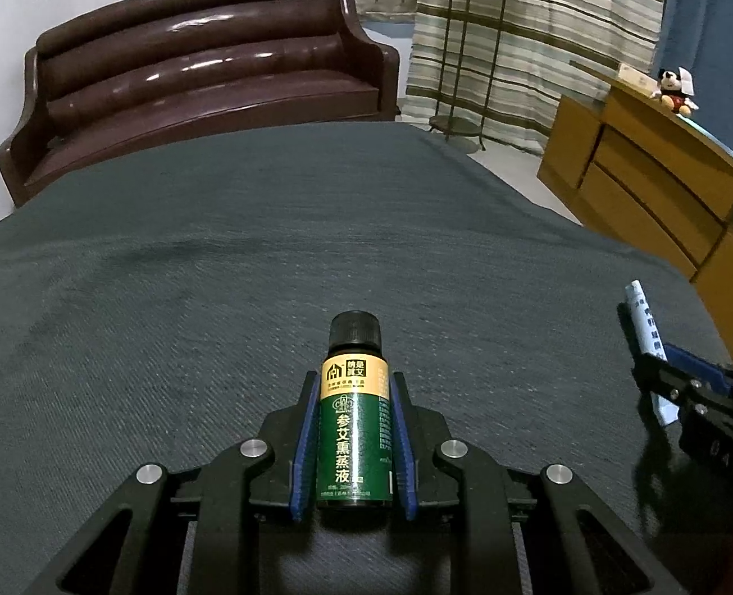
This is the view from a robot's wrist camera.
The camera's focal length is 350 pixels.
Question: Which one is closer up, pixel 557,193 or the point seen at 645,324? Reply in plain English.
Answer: Of pixel 557,193 and the point seen at 645,324, the camera is closer to the point seen at 645,324.

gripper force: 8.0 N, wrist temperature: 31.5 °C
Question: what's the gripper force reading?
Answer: 8.0 N

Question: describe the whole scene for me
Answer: a black gripper with blue pads has its jaws around a small green and yellow bottle with a black cap, over a dark grey cloth-covered surface. off to the right, part of another gripper is next to a slim pale blue and white item. behind are a shiny dark brown sofa, striped curtains and a wooden cabinet with a small toy on top.

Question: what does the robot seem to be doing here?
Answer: it seems to be gripping a small bottle, either to pick it up or to set it down.

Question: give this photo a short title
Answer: gripper at a cloth-covered table

